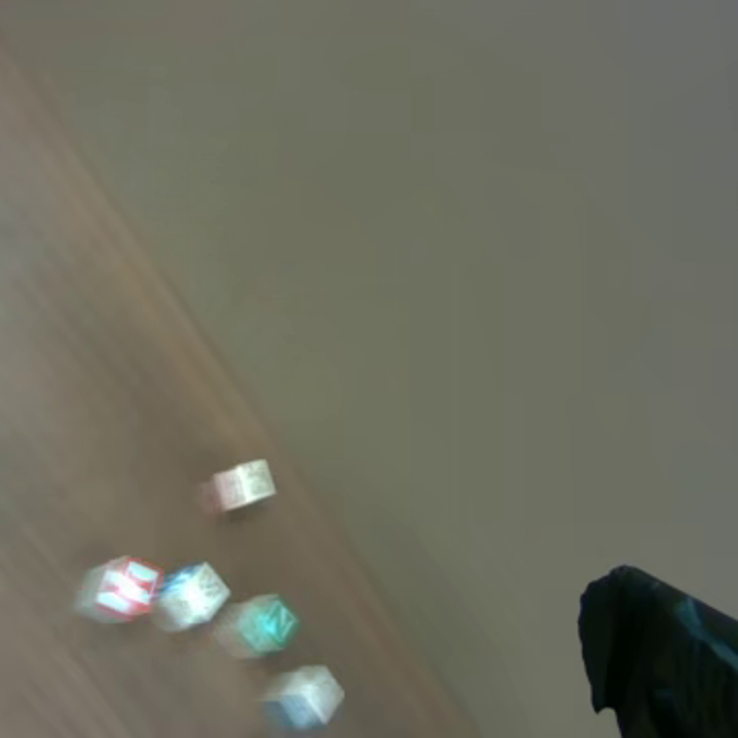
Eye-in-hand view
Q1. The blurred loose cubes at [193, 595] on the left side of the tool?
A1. Yes

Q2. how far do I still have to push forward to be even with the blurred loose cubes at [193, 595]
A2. Approximately 28.5 centimetres.

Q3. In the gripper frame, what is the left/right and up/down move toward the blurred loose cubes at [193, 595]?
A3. Left by 6.4 centimetres, down by 28.1 centimetres.

